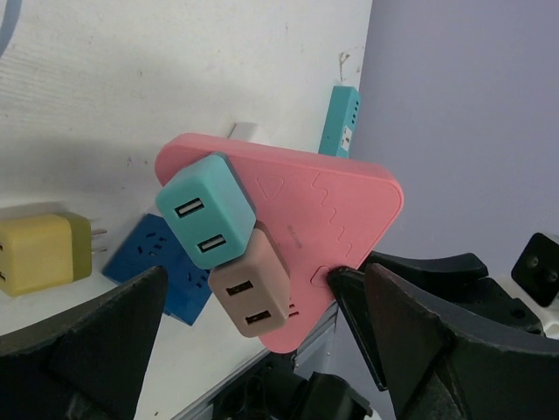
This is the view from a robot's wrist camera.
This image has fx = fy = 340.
To drag the yellow plug away from the blue cube socket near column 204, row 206, should I pull it leftward in the picture?
Answer:
yes
If the yellow plug and the blue cube socket got mixed up and traded places, where would the yellow plug sit relative to the blue cube socket afterward, left or right?
Answer:
right
